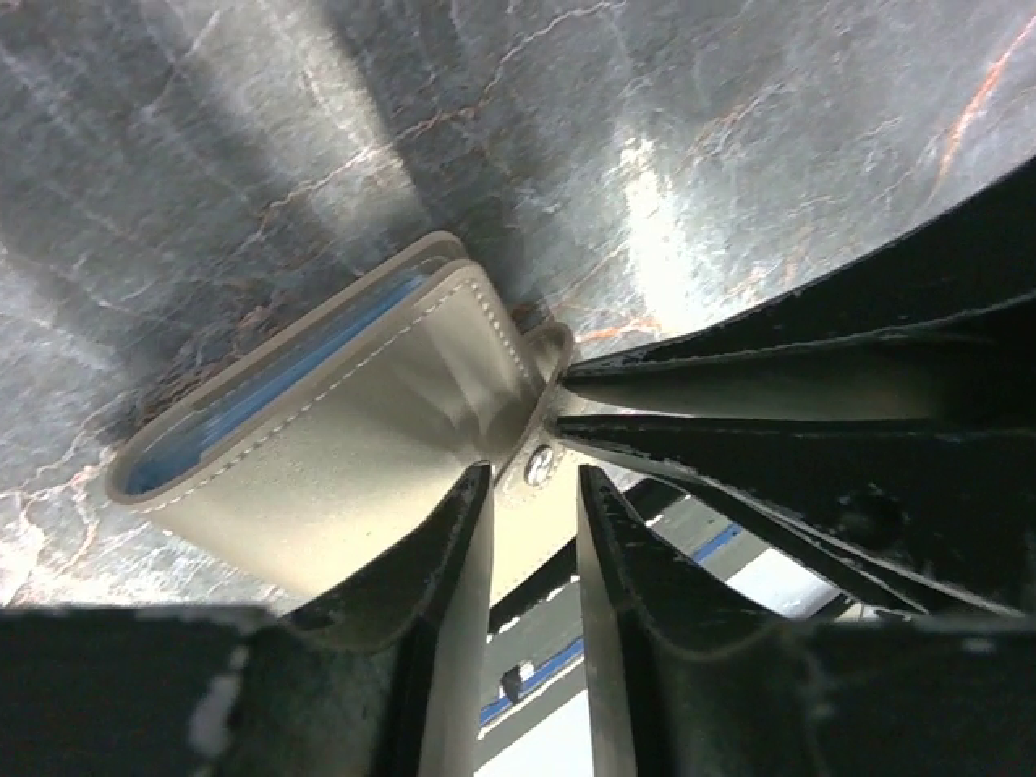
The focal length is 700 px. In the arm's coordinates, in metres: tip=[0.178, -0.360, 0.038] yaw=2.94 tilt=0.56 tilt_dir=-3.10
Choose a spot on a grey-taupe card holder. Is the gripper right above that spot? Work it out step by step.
Grey-taupe card holder: pixel (297, 465)
Spot straight below the gripper: (504, 439)
Error right in the image ≈ -0.043 m
Error up in the image ≈ 0.018 m, ignoring height (the point only appears below the landing spot because of the viewpoint)
Image right, in the arm's axes = (cos(yaw), sin(yaw)) = (cos(2.94), sin(2.94)) = (-0.980, 0.200)
Image up, in the arm's axes = (-sin(yaw), cos(yaw)) = (-0.200, -0.980)
Move = error right × image right + error up × image up = -0.043 × (-0.980, 0.200) + 0.018 × (-0.200, -0.980) = (0.039, -0.026) m
New position = tip + move = (0.178, -0.360) + (0.039, -0.026) = (0.217, -0.386) m
Length of the move = √(0.039² + (-0.026)²) = 0.047 m
Lined up (within 0.02 m)? 0.047 ≥ 0.02, so no
